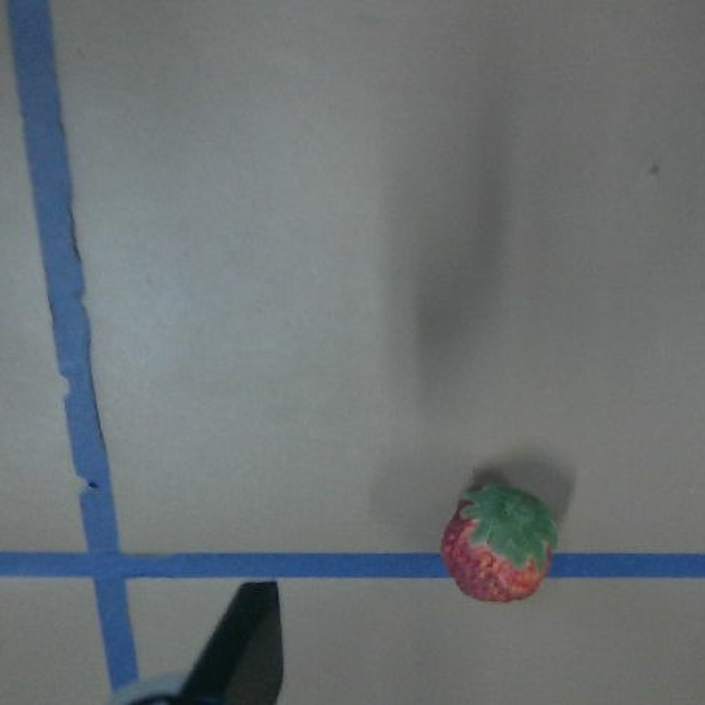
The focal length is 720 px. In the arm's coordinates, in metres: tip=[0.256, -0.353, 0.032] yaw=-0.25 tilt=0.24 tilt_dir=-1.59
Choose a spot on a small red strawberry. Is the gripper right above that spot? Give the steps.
Small red strawberry: pixel (501, 535)
Spot straight below the gripper: (472, 474)
Offset right in the image ~ 0.007 m
Offset up in the image ~ -0.012 m
Image right, in the arm's axes = (cos(yaw), sin(yaw)) = (cos(-0.25), sin(-0.25)) = (0.969, -0.247)
Image up, in the arm's axes = (-sin(yaw), cos(yaw)) = (0.247, 0.969)
Move = offset right * image right + offset up * image up = 0.007 * (0.969, -0.247) + (-0.012) * (0.247, 0.969) = (0.004, -0.013) m
Goal = tip + move = (0.256, -0.353) + (0.004, -0.013) = (0.260, -0.366) m
Length of the move = sqrt(0.004**2 + (-0.013)**2) = 0.014 m
Lined up (within 0.02 m)? 0.014 < 0.02, so yes
